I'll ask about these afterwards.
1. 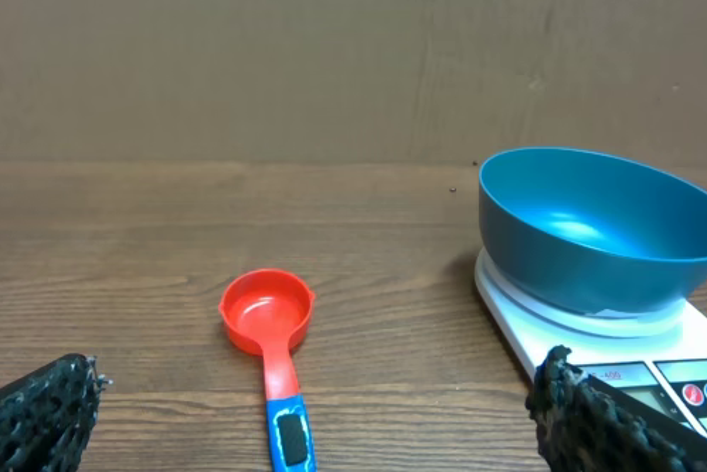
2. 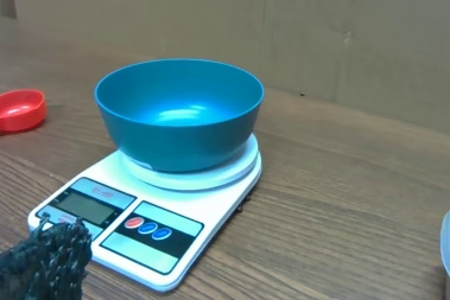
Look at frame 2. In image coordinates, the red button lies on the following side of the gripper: left.
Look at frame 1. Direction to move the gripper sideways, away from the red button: left.
